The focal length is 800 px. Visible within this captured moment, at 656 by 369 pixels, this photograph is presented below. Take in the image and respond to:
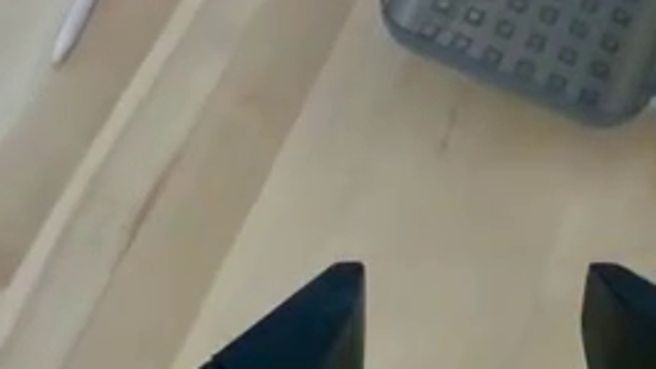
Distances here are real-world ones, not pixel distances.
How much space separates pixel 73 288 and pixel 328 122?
143 millimetres

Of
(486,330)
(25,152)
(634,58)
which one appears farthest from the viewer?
(25,152)

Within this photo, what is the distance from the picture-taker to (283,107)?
40.9cm

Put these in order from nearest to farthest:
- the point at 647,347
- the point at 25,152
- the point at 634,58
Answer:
the point at 647,347, the point at 634,58, the point at 25,152

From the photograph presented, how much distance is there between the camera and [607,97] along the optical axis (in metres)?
0.369

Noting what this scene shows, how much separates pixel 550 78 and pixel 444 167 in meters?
0.067

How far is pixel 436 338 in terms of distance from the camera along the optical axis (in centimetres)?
34.7

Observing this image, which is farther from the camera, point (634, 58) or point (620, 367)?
point (634, 58)

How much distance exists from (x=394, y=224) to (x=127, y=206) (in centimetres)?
13.1

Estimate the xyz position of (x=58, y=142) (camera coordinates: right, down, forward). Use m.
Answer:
(-0.136, -0.022, 0.421)

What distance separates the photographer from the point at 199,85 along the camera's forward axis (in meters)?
0.422

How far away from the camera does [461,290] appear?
35.3cm

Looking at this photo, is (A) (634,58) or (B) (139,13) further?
(B) (139,13)

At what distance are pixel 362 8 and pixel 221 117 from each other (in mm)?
95

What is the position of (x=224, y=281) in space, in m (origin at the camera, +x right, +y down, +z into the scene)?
(-0.047, 0.044, 0.374)

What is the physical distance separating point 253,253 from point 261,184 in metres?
0.035

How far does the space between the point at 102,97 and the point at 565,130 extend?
0.237 m

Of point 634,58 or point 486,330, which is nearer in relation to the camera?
point 486,330

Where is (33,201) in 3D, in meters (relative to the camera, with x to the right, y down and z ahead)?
(-0.144, 0.008, 0.408)

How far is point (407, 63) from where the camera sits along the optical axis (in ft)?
1.340

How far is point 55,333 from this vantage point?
37.6cm

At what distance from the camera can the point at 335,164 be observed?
1.281ft

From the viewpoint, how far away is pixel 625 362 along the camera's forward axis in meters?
0.086
